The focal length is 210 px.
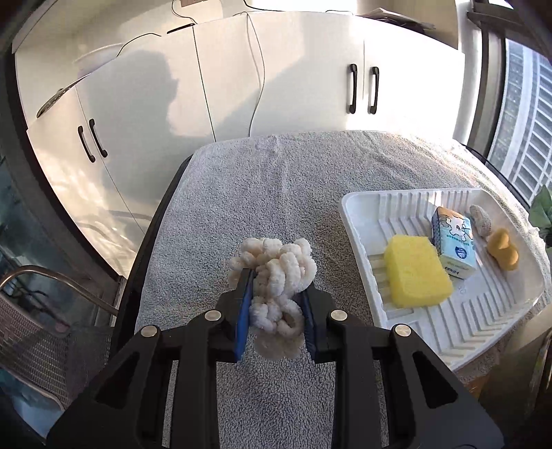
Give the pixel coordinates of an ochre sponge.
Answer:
(503, 249)

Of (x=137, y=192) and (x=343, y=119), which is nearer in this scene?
(x=343, y=119)

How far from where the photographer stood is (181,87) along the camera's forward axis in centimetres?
39.1

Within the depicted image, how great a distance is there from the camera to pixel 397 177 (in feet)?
0.93

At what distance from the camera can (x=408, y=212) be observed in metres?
0.22

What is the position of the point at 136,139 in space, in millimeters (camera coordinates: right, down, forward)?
(-375, -220, 460)

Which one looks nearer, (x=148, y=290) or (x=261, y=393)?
(x=261, y=393)

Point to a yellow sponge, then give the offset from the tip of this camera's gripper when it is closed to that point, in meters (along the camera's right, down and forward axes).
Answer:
(416, 271), offset (0.119, 0.008, 0.015)

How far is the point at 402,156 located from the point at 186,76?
19.12 inches

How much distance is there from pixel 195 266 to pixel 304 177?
188 millimetres

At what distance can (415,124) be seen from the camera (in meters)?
0.48

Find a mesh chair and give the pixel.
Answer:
(45, 332)

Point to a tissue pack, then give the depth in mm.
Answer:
[454, 242], 156 mm

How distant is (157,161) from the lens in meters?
0.52

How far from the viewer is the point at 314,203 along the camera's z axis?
25.5 cm

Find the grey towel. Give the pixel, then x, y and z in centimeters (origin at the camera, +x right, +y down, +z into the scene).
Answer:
(276,187), at (0.3, -4.6, 28.5)

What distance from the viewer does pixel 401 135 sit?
0.40 meters

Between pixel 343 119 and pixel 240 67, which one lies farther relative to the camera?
pixel 343 119

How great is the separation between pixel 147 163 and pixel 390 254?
0.61m

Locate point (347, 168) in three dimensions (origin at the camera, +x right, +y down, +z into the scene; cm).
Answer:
(11.3, -8.0, 30.9)

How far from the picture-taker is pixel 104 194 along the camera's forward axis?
1.856 ft

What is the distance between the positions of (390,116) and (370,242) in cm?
45.8

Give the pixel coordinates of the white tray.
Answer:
(483,311)
